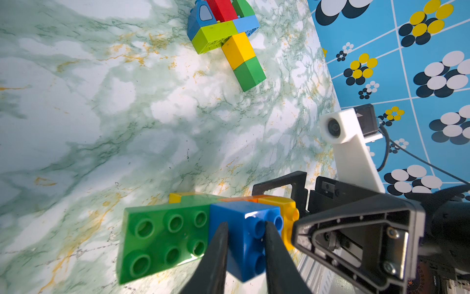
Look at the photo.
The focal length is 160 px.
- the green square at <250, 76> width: 1.7 inches.
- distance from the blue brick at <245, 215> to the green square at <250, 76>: 8.5 inches.
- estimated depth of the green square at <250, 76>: 10.2 inches.
